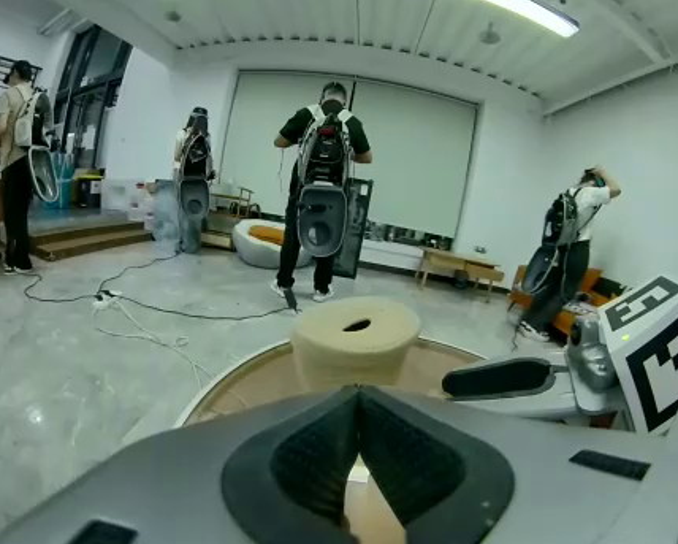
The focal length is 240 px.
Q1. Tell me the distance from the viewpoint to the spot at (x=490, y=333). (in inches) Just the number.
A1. 66.3

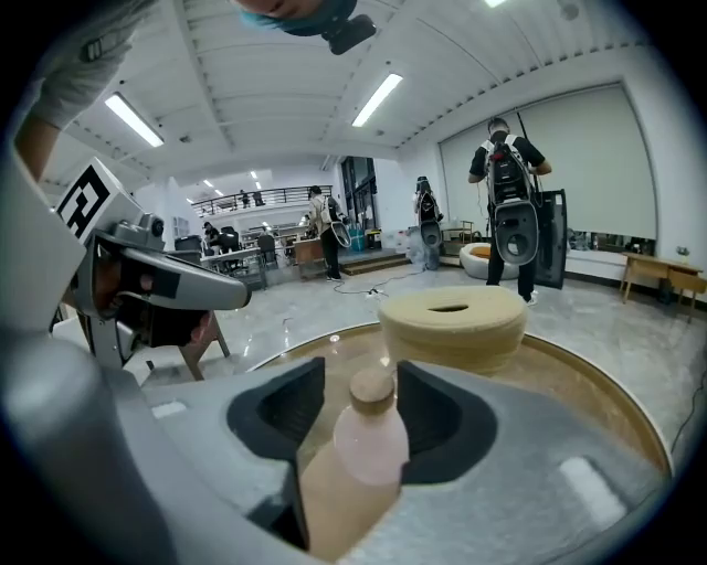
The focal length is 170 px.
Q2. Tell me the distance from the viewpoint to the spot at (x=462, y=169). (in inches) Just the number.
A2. 108.1

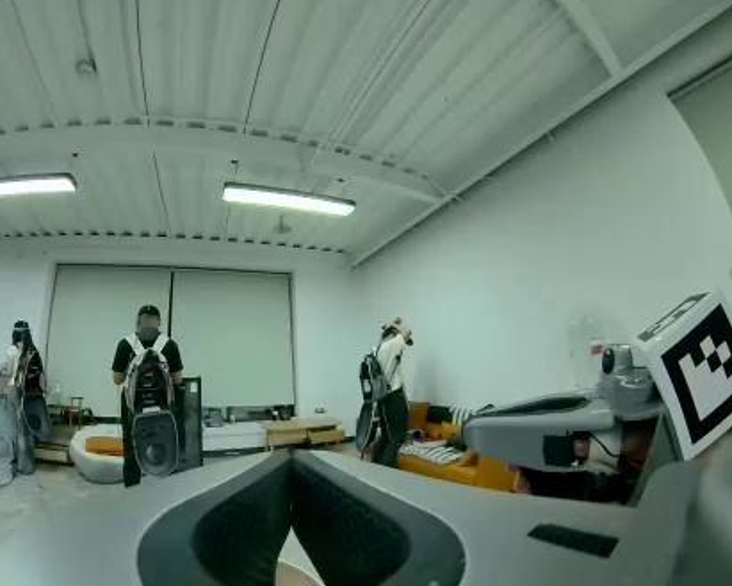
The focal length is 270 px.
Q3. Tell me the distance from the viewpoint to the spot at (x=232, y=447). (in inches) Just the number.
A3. 111.2

